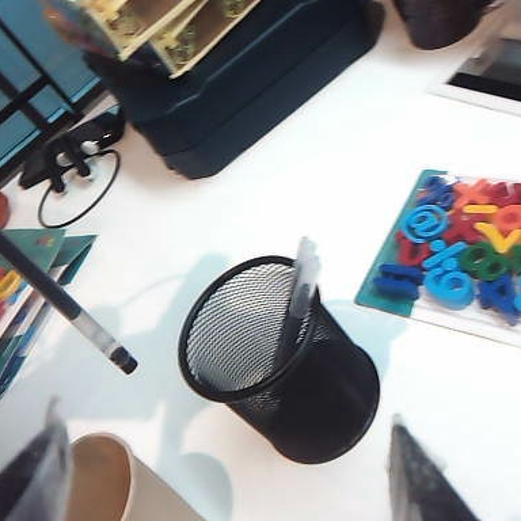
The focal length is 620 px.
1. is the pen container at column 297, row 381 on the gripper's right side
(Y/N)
Y
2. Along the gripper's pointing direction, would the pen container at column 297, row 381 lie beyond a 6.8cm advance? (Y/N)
Y
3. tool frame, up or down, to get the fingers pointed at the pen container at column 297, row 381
down
